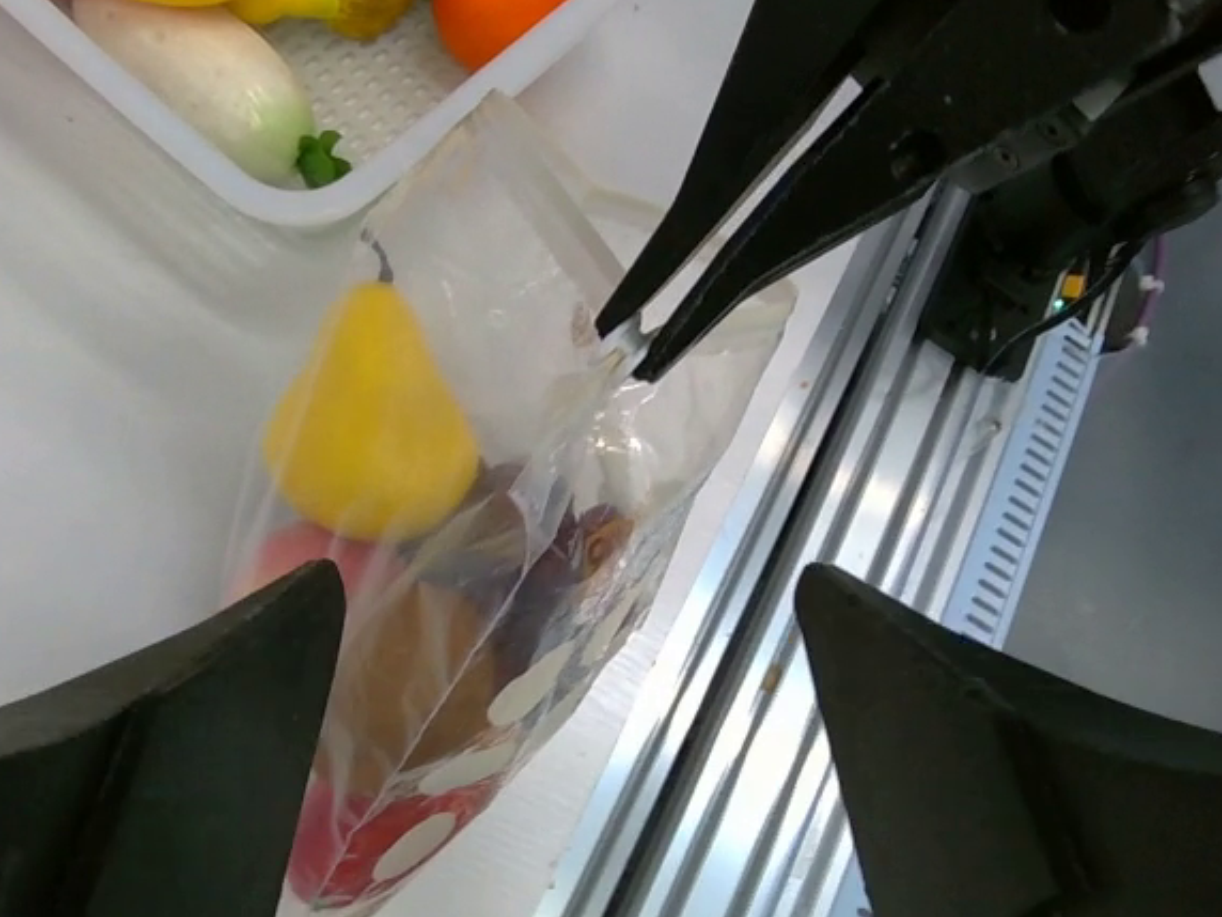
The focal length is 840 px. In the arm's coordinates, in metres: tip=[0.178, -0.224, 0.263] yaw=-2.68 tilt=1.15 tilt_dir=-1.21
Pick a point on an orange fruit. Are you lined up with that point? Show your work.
Orange fruit: pixel (486, 1)
Going straight down, the gripper lands at: (450, 664)
Error right in the picture ~ -0.009 m, after correcting for the viewing angle (in raw pixels, the point is right of the landing spot)
Error up in the picture ~ 0.305 m
Picture right, in the arm's axes = (cos(yaw), sin(yaw)) = (cos(-2.68), sin(-2.68)) = (-0.895, -0.445)
Picture up, in the arm's axes = (-sin(yaw), cos(yaw)) = (0.445, -0.895)
Move = error right * picture right + error up * picture up = -0.009 * (-0.895, -0.445) + 0.305 * (0.445, -0.895) = (0.144, -0.269) m
New position = tip + move = (0.178, -0.224) + (0.144, -0.269) = (0.322, -0.493) m
Distance to move = sqrt(0.144**2 + (-0.269)**2) = 0.305 m
Lined up (within 0.02 m)? 0.305 >= 0.02, so no
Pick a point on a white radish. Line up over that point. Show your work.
White radish: pixel (210, 67)
Going straight down, the gripper lands at: (450, 664)
Error right in the picture ~ -0.126 m
Error up in the picture ~ 0.248 m
Picture right, in the arm's axes = (cos(yaw), sin(yaw)) = (cos(-2.68), sin(-2.68)) = (-0.895, -0.445)
Picture up, in the arm's axes = (-sin(yaw), cos(yaw)) = (0.445, -0.895)
Move = error right * picture right + error up * picture up = -0.126 * (-0.895, -0.445) + 0.248 * (0.445, -0.895) = (0.223, -0.166) m
New position = tip + move = (0.178, -0.224) + (0.223, -0.166) = (0.401, -0.390) m
Distance to move = sqrt(0.223**2 + (-0.166)**2) = 0.278 m
Lined up before the move (within 0.02 m)? 0.278 >= 0.02, so no
